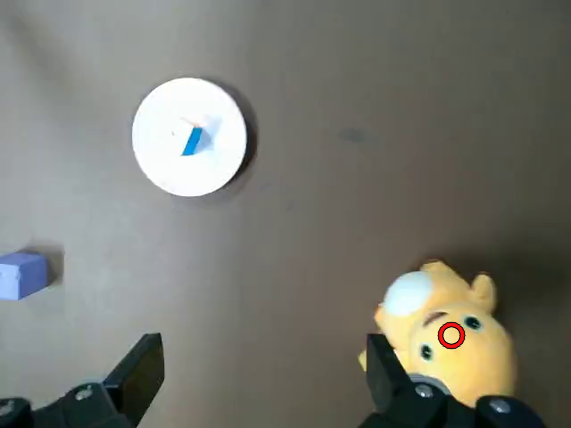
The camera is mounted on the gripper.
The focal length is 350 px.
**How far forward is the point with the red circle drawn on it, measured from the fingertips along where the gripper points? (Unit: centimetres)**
about 21.0 centimetres

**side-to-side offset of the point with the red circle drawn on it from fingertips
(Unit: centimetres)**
right 18.8 centimetres

